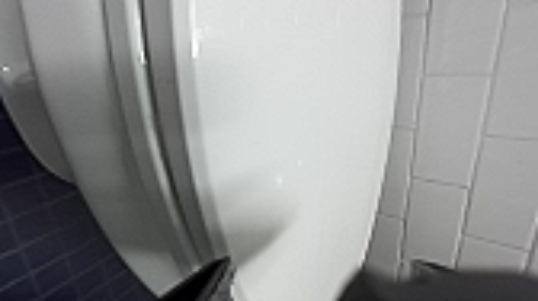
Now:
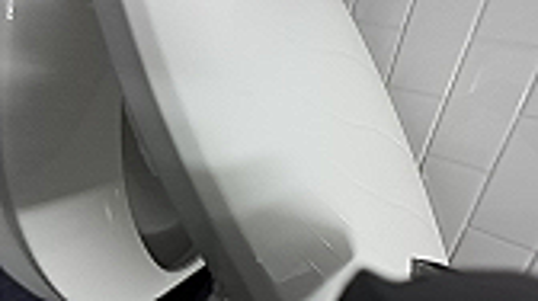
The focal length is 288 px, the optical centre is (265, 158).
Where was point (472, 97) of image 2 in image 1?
out of view
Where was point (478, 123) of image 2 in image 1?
out of view
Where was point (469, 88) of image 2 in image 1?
out of view
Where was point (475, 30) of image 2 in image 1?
out of view
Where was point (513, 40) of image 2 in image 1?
out of view
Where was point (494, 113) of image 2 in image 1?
out of view
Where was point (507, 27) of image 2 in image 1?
out of view
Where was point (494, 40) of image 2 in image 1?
out of view
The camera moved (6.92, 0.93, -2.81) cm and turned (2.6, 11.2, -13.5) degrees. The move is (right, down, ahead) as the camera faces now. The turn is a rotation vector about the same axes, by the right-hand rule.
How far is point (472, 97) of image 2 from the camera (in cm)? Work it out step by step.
Match in image 1: out of view, so can't triangulate
Depth by eye ≈ 36.2 cm
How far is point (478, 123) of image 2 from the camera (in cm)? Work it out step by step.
Match in image 1: out of view, so can't triangulate
Depth by eye ≈ 36.3 cm
